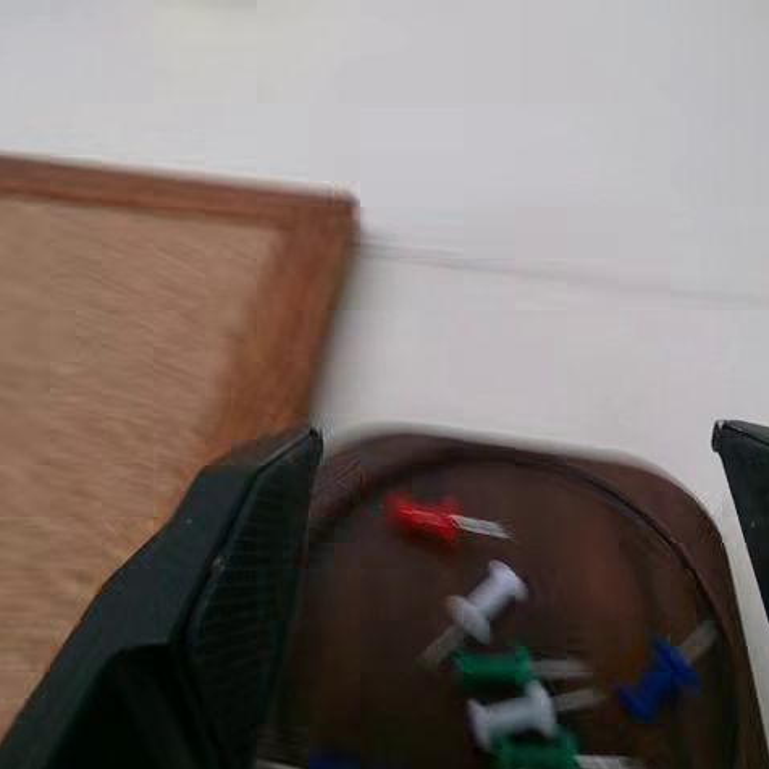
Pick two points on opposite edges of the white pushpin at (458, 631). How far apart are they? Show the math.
True size: about 2.6 cm
Endpoints: (429, 666), (511, 569)
Apparent size = sqrt((511 - 429)^2 + (666 - 569)^2) = 127 px
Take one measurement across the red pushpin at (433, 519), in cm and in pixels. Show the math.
True size: about 2.5 cm
Endpoints: (387, 515), (499, 525)
Apparent size = sqrt((499 - 387)^2 + (525 - 515)^2) = 112 px
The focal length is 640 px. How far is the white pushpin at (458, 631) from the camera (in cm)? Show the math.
Distance from the camera = focal length * true size / apparent size = 640 * 2.6 / 127 = 13.1 cm
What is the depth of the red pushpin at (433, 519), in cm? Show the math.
Distance from the camera = focal length * true size / apparent size = 640 * 2.5 / 112 = 14.3 cm
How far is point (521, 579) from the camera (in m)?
0.14
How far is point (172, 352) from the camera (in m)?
0.16
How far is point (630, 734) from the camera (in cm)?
12.0
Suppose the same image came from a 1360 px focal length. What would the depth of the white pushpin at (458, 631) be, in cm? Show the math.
Distance from the camera = focal length * true size / apparent size = 1360 * 2.6 / 127 = 27.8 cm
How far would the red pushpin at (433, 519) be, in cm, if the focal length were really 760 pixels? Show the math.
Distance from the camera = focal length * true size / apparent size = 760 * 2.5 / 112 = 17.0 cm
